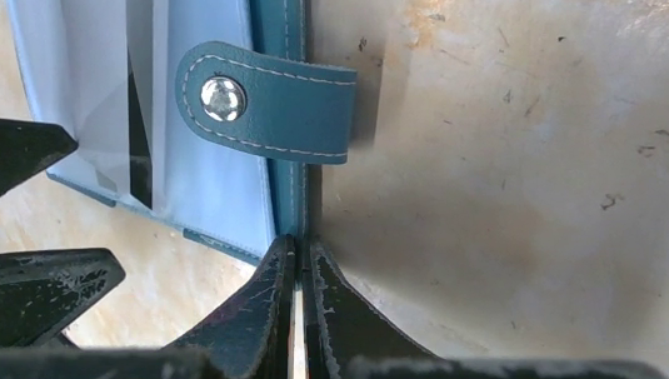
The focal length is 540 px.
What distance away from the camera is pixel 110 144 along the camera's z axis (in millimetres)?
186

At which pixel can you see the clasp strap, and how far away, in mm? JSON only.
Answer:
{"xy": [268, 101], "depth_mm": 109}

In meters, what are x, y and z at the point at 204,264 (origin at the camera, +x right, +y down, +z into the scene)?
(-0.046, 0.026, 0.190)

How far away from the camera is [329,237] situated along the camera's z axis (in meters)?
0.15

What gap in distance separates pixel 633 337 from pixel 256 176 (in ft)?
0.31

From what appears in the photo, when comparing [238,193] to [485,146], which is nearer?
[485,146]

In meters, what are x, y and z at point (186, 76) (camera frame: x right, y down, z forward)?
(-0.030, -0.023, 0.108)

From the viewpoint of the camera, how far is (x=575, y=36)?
9.6cm

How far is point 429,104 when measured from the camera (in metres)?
0.12

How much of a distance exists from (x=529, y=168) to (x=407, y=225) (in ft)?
0.11

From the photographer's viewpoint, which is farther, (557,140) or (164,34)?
(164,34)

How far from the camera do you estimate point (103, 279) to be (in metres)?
0.15

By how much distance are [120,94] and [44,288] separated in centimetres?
6.6

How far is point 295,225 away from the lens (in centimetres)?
14.5

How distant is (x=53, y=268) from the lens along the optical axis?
0.14m

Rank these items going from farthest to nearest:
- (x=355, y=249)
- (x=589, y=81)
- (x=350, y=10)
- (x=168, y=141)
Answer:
(x=168, y=141) → (x=355, y=249) → (x=350, y=10) → (x=589, y=81)

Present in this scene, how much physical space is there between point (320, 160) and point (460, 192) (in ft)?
0.10

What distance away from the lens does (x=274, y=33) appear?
0.13 meters
